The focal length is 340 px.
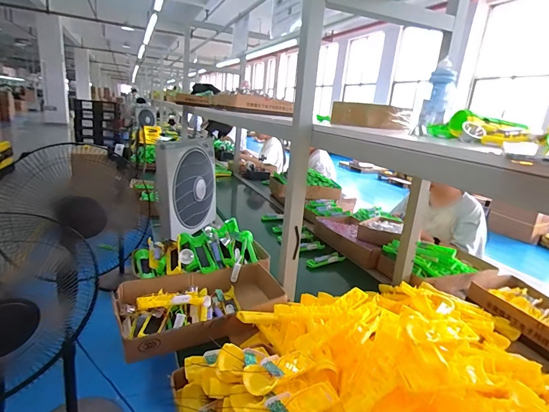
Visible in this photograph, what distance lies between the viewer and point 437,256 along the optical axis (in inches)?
46.17

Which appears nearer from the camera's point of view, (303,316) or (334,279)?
(303,316)

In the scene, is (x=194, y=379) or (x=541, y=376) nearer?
(x=194, y=379)

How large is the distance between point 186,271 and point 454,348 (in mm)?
713

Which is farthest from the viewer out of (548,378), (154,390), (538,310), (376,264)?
(154,390)

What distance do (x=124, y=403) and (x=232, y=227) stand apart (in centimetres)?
90.9

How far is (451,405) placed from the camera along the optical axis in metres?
0.546

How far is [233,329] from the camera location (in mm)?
826

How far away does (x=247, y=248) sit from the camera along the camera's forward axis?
114.1 cm

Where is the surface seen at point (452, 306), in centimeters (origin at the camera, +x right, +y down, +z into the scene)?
(50.9, 28.8, 95.9)

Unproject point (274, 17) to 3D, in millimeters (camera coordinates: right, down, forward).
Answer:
(1, -849, 1513)

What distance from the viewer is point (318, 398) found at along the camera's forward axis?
0.535m

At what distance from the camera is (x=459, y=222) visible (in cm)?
151.0

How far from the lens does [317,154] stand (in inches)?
92.34

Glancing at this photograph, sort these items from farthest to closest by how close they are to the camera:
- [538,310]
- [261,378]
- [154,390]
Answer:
[154,390], [538,310], [261,378]

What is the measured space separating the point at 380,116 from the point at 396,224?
54.8 centimetres

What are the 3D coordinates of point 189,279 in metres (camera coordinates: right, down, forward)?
(-0.250, 0.214, 0.985)

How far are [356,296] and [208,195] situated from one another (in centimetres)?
78.4

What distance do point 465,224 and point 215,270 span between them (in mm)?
1143

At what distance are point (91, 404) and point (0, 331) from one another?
90.1 centimetres

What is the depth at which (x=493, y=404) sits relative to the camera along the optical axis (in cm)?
56.7

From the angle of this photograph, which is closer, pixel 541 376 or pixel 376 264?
pixel 541 376

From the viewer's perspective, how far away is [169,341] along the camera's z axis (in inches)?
30.11
